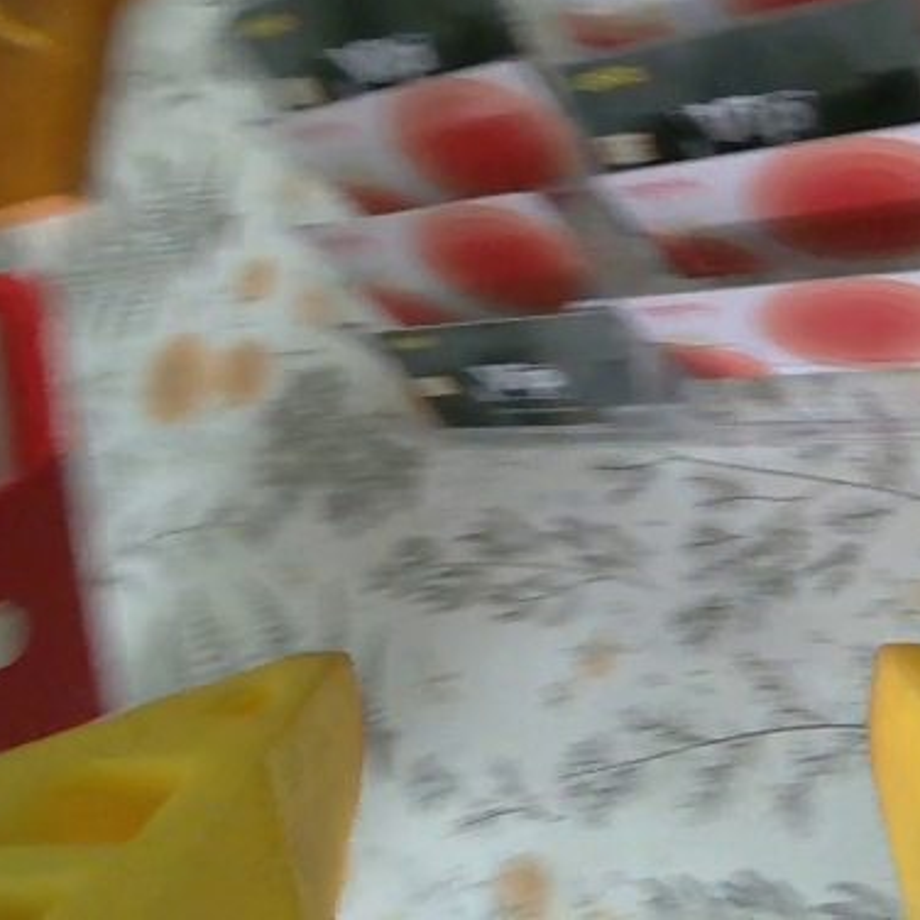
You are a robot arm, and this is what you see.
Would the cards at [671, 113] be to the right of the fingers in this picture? Yes
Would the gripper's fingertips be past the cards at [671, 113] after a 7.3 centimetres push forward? No
